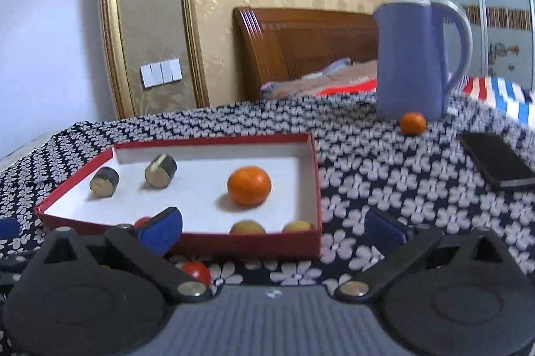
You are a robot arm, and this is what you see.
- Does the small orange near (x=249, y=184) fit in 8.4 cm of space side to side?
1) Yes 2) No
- 1)
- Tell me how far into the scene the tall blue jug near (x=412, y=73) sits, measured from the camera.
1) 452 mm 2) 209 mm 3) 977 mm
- 1)
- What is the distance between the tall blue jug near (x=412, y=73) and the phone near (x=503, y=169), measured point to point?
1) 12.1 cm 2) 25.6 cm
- 2)
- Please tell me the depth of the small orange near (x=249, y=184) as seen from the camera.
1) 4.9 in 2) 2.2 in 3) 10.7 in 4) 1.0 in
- 3)
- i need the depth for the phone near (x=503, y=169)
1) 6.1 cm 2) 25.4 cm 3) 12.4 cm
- 2)
